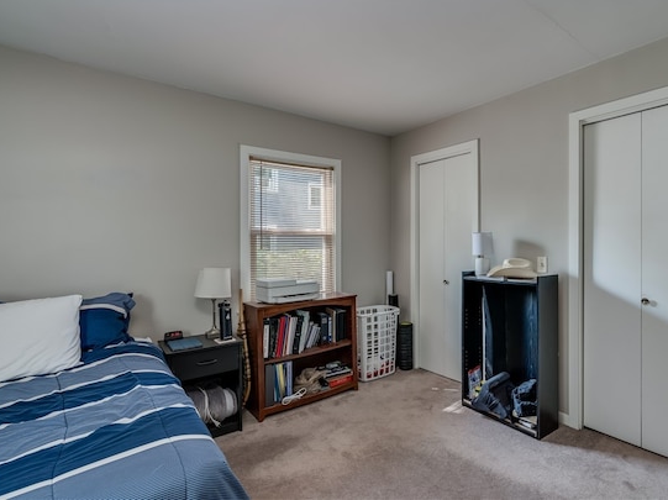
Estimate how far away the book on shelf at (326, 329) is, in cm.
322.7
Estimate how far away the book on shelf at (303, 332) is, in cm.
307.8
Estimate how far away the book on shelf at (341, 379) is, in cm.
322.5
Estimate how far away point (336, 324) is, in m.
3.297
